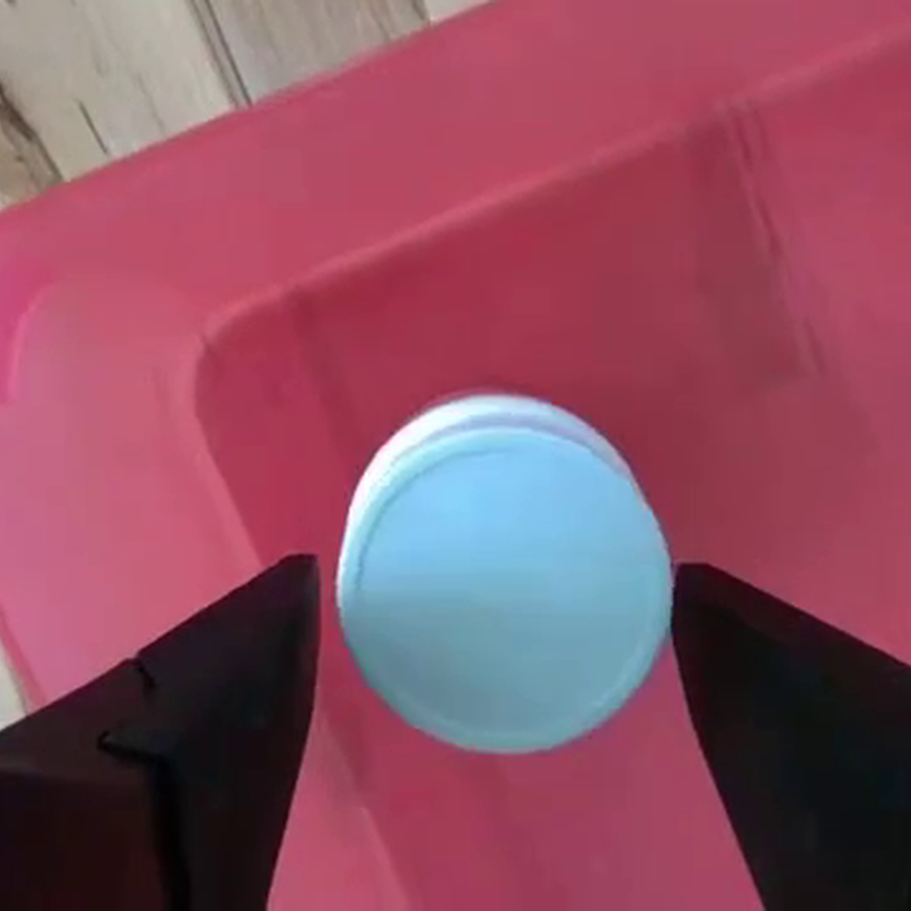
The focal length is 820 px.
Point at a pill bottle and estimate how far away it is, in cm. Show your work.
Pixel: (504, 608)
Edge pixels: (337, 574), (671, 574)
Size in pixels = 671 - 337 = 334 px
Physical size ≈ 3.5 cm
Distance from the camera = focal length × physical size / size in pixels = 820 × 3.5 / 334 = 8.6 cm
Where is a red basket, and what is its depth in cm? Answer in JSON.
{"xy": [77, 482], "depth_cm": 12.4}
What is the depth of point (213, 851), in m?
0.068
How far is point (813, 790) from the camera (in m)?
0.075
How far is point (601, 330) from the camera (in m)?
0.155
